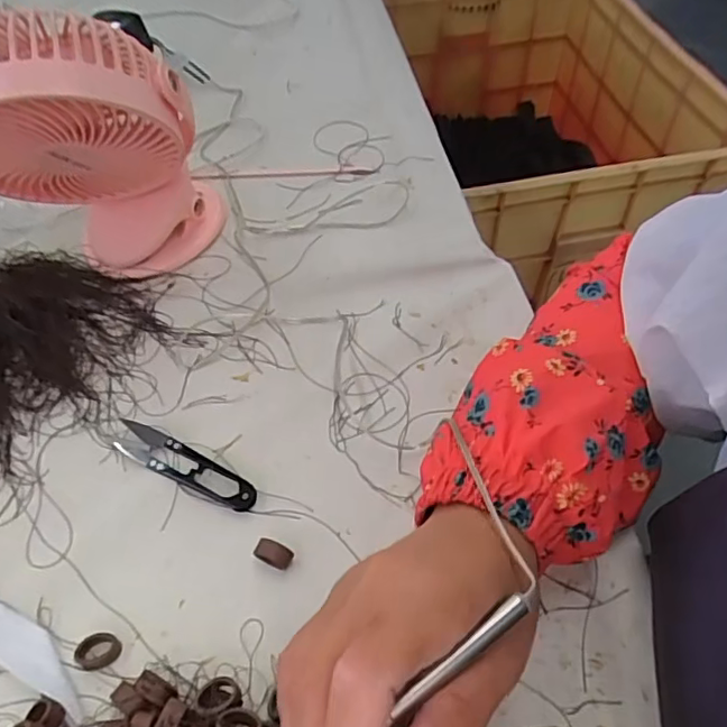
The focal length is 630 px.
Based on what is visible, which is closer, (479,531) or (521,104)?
(479,531)

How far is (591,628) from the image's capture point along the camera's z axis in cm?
32.3

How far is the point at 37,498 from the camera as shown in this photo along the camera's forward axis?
1.226ft

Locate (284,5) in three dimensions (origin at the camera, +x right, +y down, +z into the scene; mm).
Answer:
(-86, -390, 685)

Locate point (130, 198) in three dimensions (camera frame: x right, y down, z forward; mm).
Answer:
(-167, -118, 451)

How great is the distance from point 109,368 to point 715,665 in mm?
377

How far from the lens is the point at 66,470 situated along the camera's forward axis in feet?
1.26

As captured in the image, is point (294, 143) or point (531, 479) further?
point (294, 143)

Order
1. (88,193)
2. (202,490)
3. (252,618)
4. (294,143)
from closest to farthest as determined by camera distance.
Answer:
(252,618) → (202,490) → (88,193) → (294,143)

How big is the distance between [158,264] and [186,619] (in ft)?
0.84

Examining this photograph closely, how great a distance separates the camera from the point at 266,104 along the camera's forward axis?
62.6 centimetres

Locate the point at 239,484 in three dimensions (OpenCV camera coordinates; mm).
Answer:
(-73, 71, 372)

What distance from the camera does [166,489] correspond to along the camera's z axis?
0.37m

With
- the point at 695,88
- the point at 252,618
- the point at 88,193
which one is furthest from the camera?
the point at 695,88

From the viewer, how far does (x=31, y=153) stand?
373mm

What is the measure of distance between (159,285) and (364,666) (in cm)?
33.4

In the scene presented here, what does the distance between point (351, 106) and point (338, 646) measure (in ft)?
1.61

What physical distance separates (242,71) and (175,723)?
0.55 metres

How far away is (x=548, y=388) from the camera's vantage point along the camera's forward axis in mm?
310

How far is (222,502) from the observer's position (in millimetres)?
368

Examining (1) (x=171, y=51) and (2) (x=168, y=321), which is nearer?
(2) (x=168, y=321)

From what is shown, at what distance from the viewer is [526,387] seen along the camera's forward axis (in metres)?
0.31

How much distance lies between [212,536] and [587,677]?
210 millimetres
